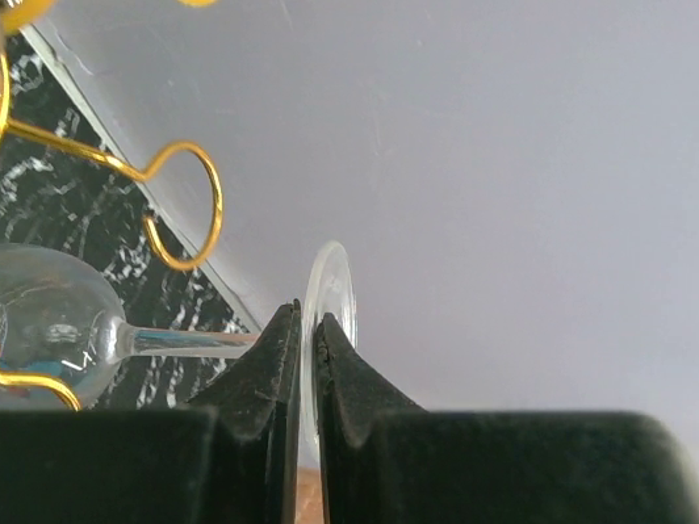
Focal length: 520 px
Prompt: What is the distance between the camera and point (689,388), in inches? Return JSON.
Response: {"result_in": 30.2}

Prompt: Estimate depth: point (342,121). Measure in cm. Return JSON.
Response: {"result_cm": 49.9}

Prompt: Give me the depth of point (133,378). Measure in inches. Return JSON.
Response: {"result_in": 23.7}

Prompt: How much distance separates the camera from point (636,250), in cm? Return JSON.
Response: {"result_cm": 55.8}

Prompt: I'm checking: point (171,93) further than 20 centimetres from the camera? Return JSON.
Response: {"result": true}

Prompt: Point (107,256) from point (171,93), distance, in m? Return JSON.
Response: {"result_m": 0.191}

